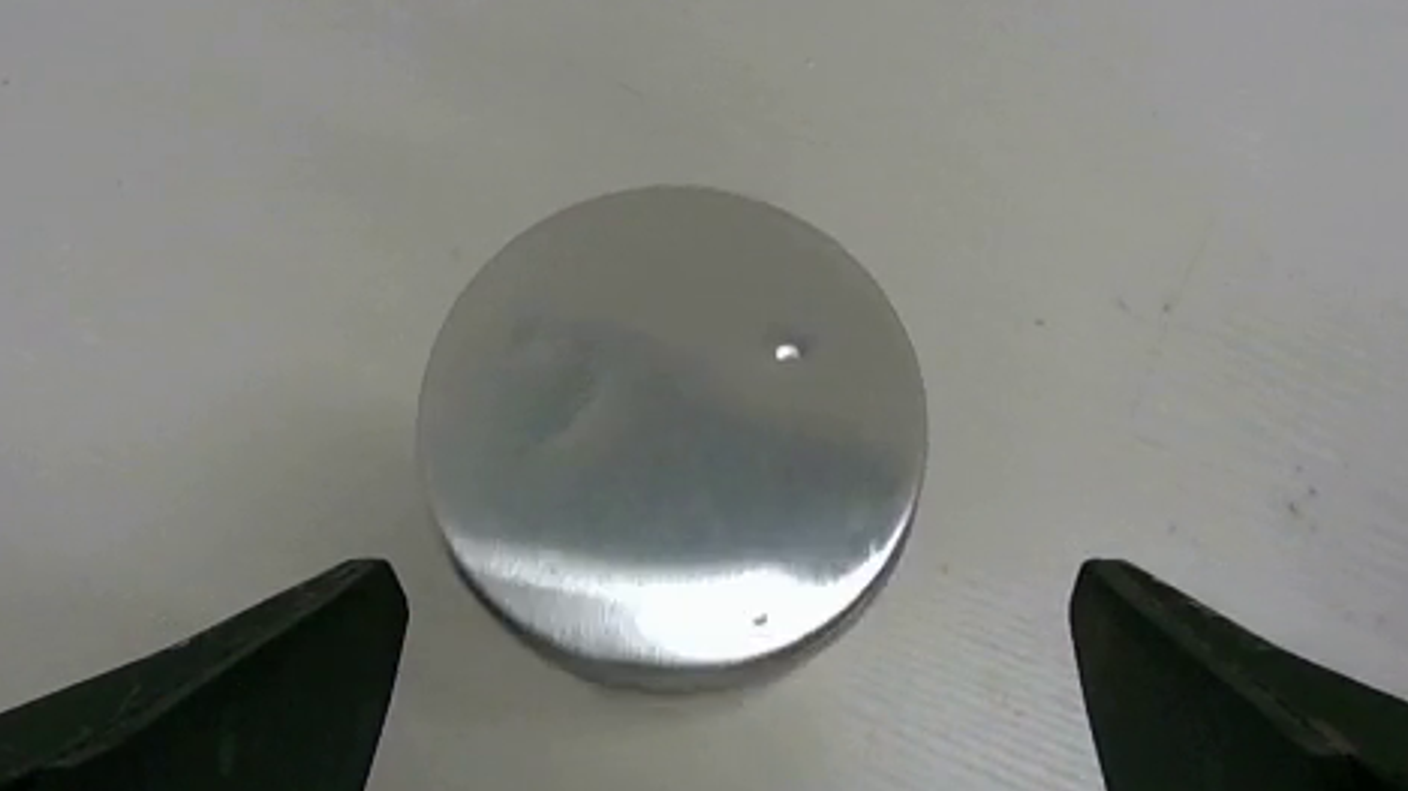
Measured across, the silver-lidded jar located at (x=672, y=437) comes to 0.057 metres.
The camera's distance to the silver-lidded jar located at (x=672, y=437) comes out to 0.132 metres.
